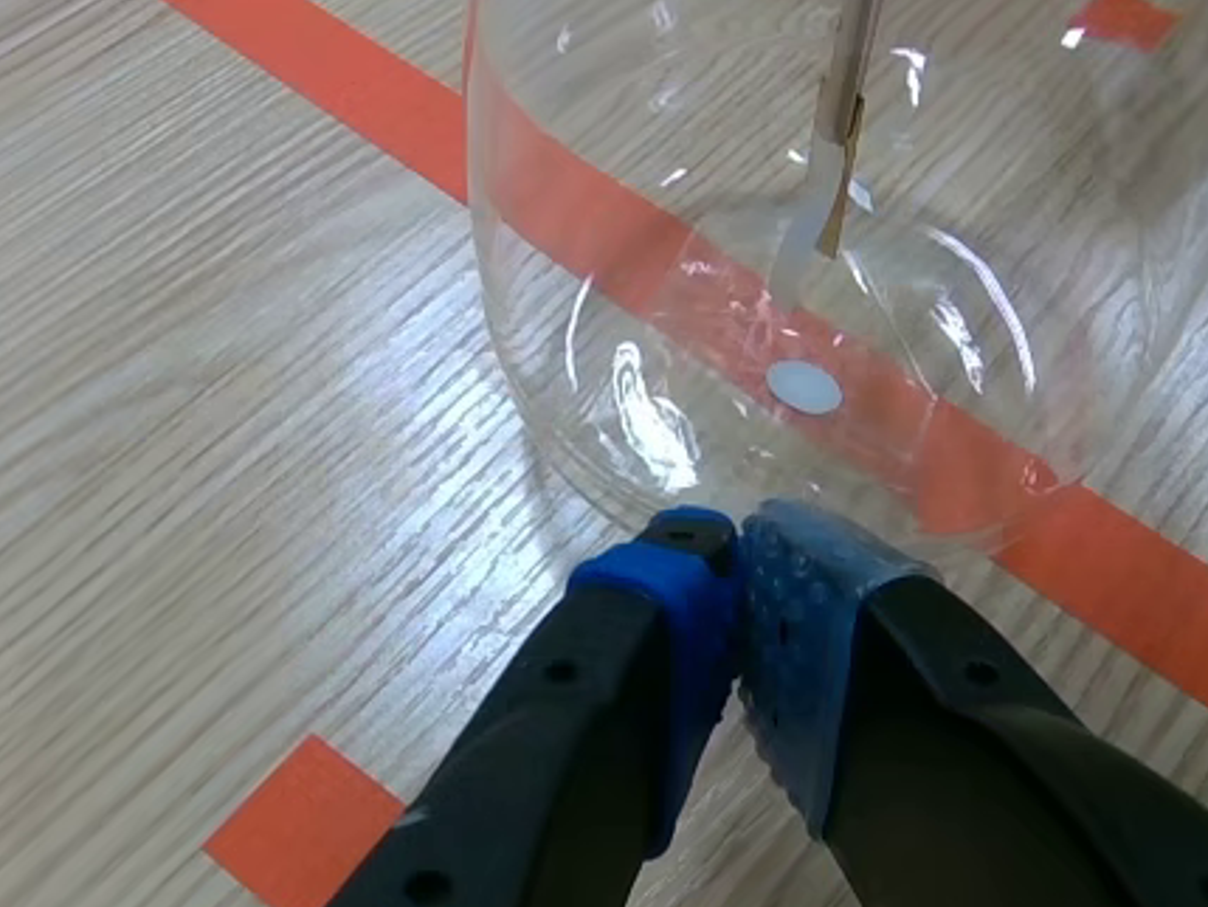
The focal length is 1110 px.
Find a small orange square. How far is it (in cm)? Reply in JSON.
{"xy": [294, 840], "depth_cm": 14.1}
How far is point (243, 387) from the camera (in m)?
0.177
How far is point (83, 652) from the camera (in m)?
0.155
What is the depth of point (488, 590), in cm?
15.8
